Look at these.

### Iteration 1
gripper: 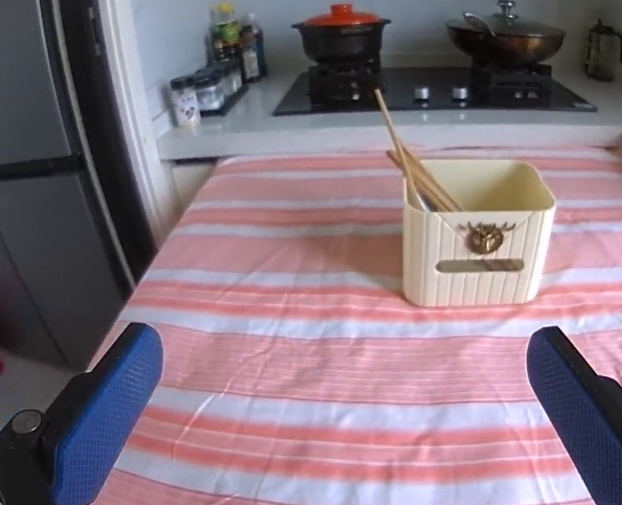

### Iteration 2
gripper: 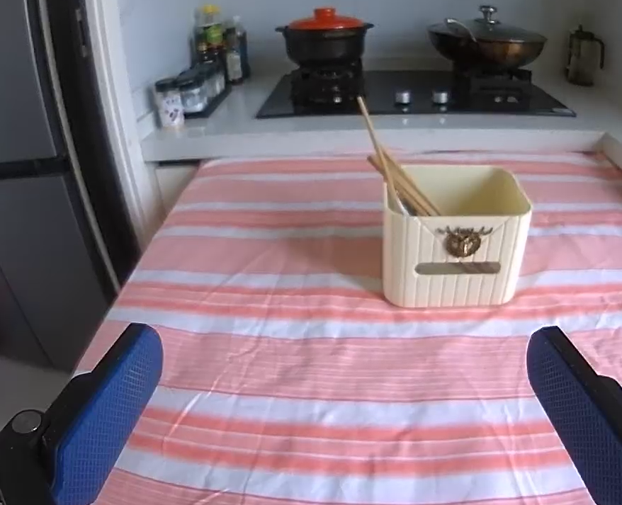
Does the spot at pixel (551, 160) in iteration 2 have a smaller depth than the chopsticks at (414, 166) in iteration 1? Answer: no
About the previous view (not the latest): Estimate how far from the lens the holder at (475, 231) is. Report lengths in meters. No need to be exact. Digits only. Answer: 0.41
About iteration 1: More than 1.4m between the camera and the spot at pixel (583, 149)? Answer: no
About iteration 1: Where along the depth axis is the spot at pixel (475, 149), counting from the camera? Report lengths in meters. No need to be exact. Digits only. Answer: 0.81
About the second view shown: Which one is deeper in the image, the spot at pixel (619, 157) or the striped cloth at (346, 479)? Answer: spot at pixel (619, 157)
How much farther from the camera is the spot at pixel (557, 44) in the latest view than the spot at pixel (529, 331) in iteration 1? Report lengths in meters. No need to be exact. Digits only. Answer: 0.74
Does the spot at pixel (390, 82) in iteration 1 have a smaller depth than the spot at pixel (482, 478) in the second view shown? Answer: no
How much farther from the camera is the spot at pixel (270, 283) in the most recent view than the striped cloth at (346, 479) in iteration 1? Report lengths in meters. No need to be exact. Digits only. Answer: 0.23
